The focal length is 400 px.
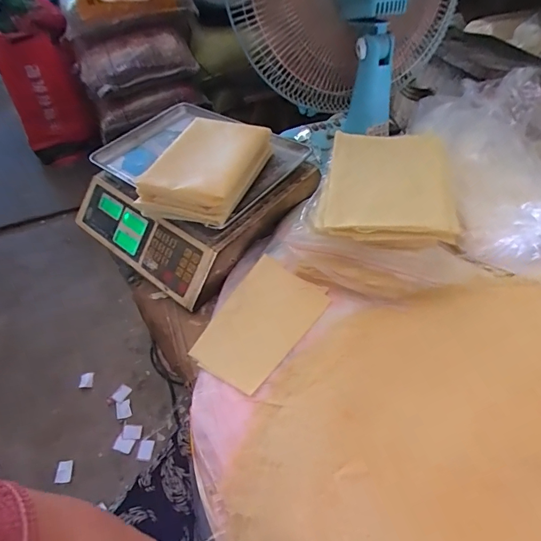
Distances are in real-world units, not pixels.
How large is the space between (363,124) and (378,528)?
2.118ft

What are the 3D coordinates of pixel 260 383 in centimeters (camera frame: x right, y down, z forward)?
(-1.2, 13.2, 46.6)

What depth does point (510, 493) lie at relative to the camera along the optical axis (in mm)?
357

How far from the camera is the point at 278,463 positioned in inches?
15.52

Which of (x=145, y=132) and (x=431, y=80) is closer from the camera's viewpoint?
(x=145, y=132)

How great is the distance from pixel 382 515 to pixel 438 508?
0.051 metres

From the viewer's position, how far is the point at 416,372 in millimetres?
415

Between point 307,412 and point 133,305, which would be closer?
point 307,412

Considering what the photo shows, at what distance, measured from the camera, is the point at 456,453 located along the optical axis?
0.374m

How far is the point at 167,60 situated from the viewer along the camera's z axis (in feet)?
4.609

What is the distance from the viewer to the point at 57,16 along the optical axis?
1470mm

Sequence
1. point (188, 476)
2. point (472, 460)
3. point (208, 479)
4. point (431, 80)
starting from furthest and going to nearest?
point (431, 80) → point (188, 476) → point (208, 479) → point (472, 460)

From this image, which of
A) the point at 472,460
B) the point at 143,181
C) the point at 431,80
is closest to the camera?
the point at 472,460

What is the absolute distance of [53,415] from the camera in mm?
995

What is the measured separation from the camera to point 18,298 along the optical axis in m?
1.198

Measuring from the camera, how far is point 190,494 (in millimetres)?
480

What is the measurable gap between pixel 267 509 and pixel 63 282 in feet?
3.609

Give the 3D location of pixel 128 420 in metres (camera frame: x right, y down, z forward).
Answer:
(-0.346, 0.364, 0.972)

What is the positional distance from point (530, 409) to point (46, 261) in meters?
1.401

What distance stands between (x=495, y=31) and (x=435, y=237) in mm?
950

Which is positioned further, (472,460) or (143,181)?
(143,181)

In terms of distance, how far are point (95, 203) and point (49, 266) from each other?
0.743 m

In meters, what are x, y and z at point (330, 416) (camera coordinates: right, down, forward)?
(0.061, 0.150, 0.409)
